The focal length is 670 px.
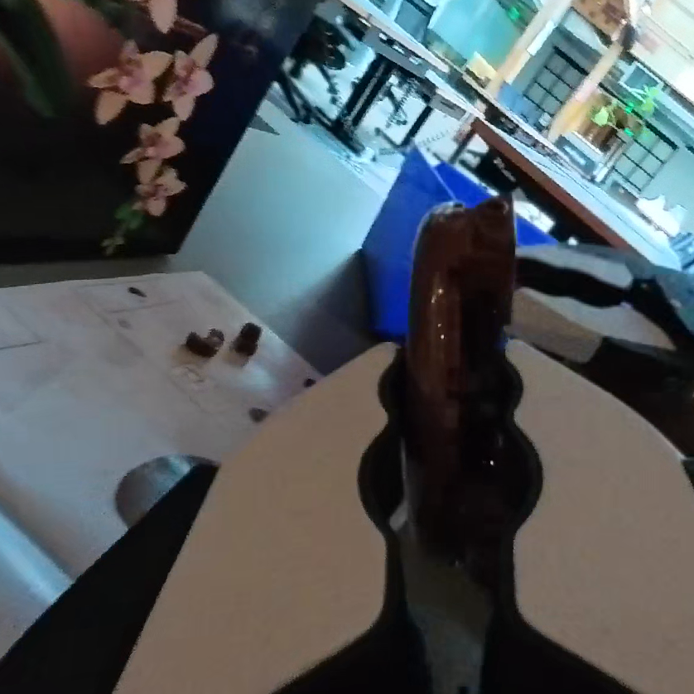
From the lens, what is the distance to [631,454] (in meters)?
0.089

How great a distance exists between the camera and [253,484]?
0.306 feet

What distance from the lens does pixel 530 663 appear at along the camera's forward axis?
6.6 cm

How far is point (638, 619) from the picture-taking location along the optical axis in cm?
6.6

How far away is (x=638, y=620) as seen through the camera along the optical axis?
66mm

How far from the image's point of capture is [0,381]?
24.2 cm

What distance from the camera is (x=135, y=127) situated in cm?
29.6

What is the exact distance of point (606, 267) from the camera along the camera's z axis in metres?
0.319
